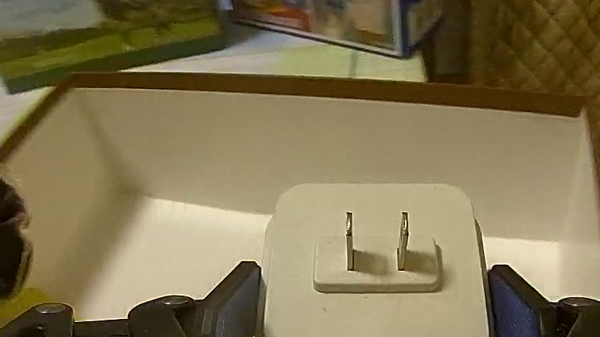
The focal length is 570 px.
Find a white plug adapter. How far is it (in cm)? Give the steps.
Position in the image: (374, 321)
Endpoints: (263, 298), (486, 298)
Apparent size = 486 - 263 = 223 px
True size ~ 4.8 cm
Depth = focal length * true size / apparent size = 570 * 4.8 / 223 = 12.3 cm
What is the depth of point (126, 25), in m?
0.549
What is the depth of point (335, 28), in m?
0.568
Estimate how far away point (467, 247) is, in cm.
12.6
